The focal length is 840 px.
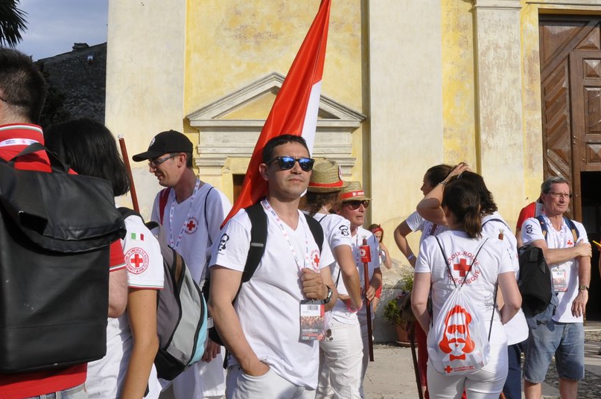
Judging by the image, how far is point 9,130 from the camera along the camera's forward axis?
2667mm

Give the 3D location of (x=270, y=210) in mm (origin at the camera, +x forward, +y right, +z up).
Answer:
(3942, -134, -47)

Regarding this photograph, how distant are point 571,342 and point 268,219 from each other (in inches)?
137

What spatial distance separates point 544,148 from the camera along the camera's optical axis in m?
12.9

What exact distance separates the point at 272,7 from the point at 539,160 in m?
4.73

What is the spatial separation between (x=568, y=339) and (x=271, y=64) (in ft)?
24.3

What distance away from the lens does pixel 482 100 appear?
1249 centimetres

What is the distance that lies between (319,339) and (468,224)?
49.3 inches

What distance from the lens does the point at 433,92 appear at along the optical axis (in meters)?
12.4

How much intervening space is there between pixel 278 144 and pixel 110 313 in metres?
1.31

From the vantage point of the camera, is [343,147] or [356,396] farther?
[343,147]

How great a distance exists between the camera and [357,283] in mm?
5018

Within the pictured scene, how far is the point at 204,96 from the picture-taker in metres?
12.7

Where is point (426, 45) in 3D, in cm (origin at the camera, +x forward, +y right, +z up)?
(1238, 189, 232)

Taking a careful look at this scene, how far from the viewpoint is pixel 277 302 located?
377 centimetres

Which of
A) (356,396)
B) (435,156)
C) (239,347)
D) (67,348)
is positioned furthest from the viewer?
(435,156)

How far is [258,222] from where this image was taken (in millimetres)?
3836

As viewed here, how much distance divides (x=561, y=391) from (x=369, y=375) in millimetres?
3346

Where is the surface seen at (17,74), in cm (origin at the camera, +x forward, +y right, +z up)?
(275, -89, 40)

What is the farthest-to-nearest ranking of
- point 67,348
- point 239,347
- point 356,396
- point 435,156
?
point 435,156, point 356,396, point 239,347, point 67,348

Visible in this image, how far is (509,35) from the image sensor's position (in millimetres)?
12564

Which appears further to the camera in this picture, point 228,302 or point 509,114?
point 509,114

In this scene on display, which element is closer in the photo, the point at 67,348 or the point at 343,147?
the point at 67,348
